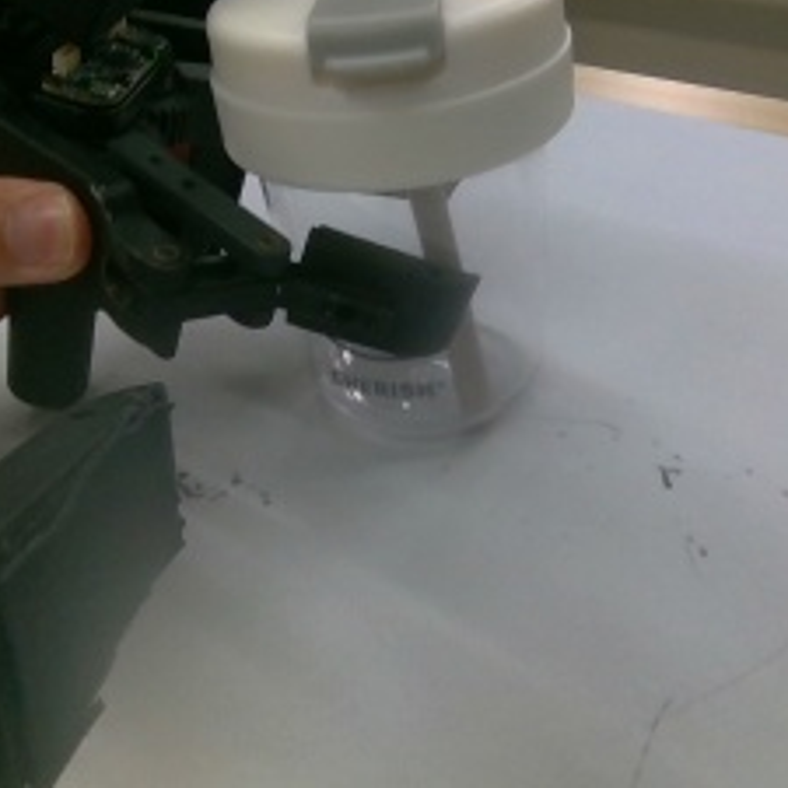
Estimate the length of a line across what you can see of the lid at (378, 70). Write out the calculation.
Physical size ≈ 7.4 cm
Endpoints: (214, 89), (569, 49)
Size in pixels = √((569 − 214)² + (89 − 49)²) = 357 px
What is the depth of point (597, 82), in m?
0.49
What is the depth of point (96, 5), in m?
0.15
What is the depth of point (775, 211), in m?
0.30
